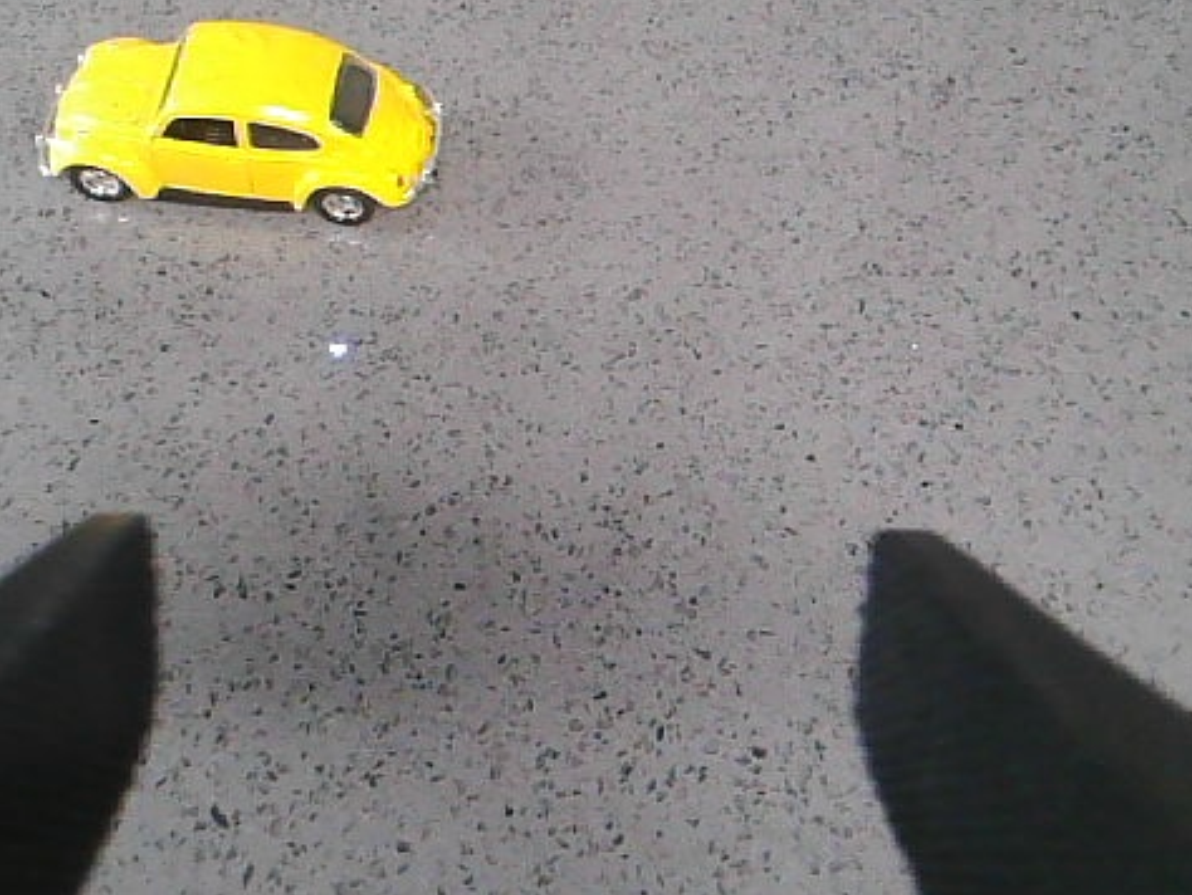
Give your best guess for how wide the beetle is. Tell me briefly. The beetle has a width of 4.8 cm.
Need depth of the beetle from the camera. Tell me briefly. Along the camera's viewing axis, the beetle is 32.6 cm out.
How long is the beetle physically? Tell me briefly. The longest visible dimension of the beetle is 10.6 cm.
